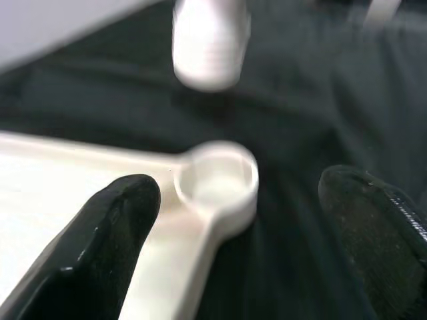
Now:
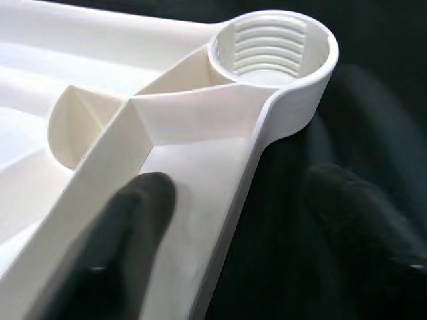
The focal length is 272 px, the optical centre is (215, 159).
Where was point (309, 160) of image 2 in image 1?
[252, 244]
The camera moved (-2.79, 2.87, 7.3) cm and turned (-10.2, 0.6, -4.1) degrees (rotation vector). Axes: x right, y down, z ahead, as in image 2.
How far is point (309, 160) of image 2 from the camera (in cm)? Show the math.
Match in image 1: (252, 244)
Lens distortion: small
Without the rotation = (252, 244) rotated by (10.2, -0.6, 4.1) degrees = (243, 195)
Parallax in x = 243 − 309 = -66 px
Pixels from centre = 243 − 215 = 28 px
Depth = (focal length × move right − pixels from centre × move ahead) / parallax = (272 × (-2.79) − 28 × 7.3) / (-66) = (-758.88 − 204.4) / (-66) = -963.28 / (-66) = 14.6 cm
